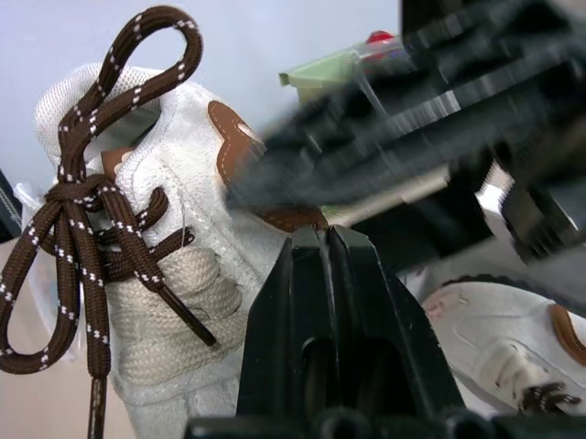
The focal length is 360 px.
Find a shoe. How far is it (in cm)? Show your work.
Pixel: (505, 337)
Edge pixels: (485, 391), (540, 295)
Span in the image = √((540 - 485)² + (391 - 295)²) = 111 px
Physical span ≈ 6.7 cm
Depth = focal length × physical span / span in the image = 360 × 6.7 / 111 = 21.7 cm
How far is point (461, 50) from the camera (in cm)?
7.6
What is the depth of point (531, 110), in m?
0.073
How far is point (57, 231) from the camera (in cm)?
9.8
